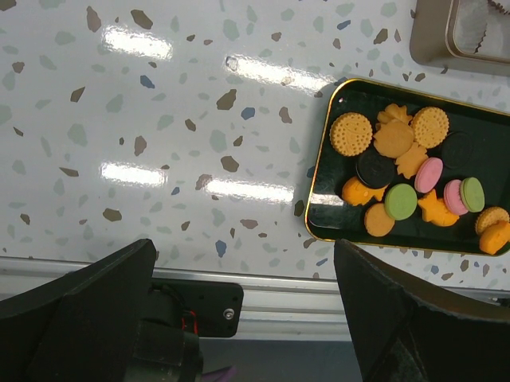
**Question:** As seen in the picture, which way should the gripper move horizontally to make room between itself and the dark round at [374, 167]?
**Answer:** Left

**Question:** Is the orange cookie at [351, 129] beyond a 40 centimeters straight-line reach from the fingertips of the gripper? Return a boolean.
**Answer:** False

**Question:** Answer left or right: which side of the dark tray at [331, 219] is the hand on in the photo?
**Answer:** Left

